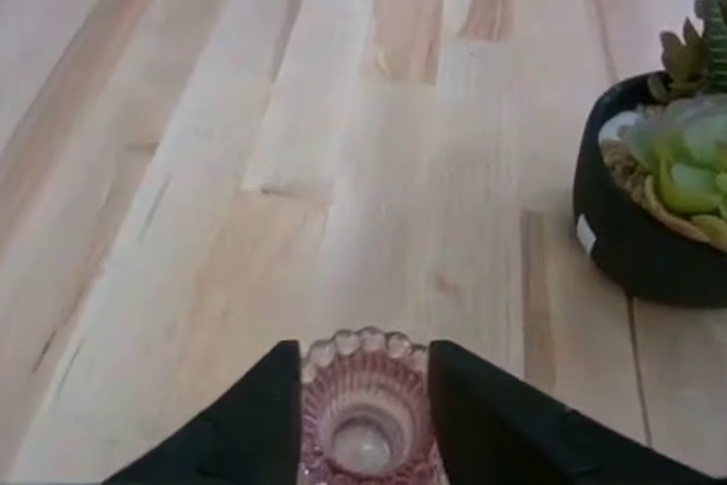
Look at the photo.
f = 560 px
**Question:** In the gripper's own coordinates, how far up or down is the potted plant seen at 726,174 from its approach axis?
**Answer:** Up by 24 mm.

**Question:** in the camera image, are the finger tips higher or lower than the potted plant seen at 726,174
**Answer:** Lower.

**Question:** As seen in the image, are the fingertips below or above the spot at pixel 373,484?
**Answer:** Above.

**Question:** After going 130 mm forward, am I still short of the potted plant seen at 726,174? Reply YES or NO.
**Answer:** NO.

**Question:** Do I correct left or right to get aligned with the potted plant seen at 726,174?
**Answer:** Right.

